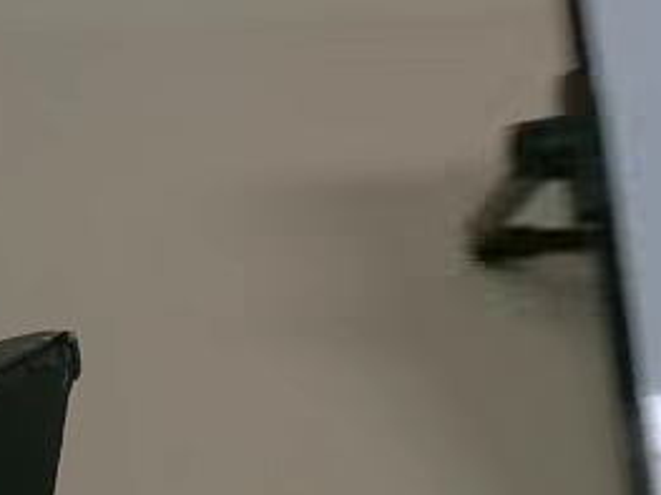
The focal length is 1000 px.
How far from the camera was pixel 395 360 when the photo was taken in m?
0.232

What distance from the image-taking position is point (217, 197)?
28.6cm

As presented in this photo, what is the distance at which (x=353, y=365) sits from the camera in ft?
0.755

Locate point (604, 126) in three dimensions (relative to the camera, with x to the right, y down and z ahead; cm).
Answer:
(5.1, -2.2, 18.5)

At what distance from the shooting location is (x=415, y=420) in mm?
217

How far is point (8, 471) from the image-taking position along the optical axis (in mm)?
80

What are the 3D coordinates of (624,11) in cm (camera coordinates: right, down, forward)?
(5.7, -4.6, 19.3)

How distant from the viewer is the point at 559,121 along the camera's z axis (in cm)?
18.9

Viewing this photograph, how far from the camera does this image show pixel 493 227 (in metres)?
0.259

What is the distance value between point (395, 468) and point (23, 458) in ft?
0.432

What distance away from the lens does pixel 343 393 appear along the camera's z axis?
0.223 m

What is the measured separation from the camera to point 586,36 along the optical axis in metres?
0.193

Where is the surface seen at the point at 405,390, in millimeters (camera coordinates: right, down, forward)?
(17, 32, 224)
